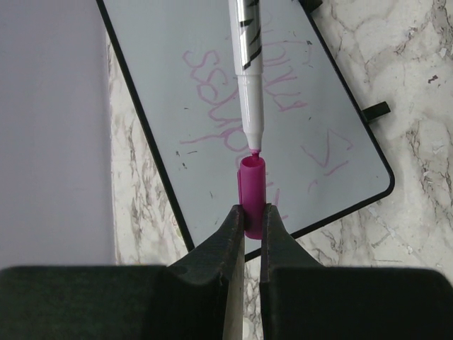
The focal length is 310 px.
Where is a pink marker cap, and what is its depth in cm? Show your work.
Pixel: (252, 181)
Endpoints: (239, 195), (265, 195)
Span in the image = 265 − 239 = 26 px
True span ≈ 1.2 cm
Distance from the camera = focal length × true span / span in the image = 310 × 1.2 / 26 = 14.3 cm
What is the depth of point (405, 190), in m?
0.323
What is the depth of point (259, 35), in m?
0.102
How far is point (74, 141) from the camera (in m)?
0.608
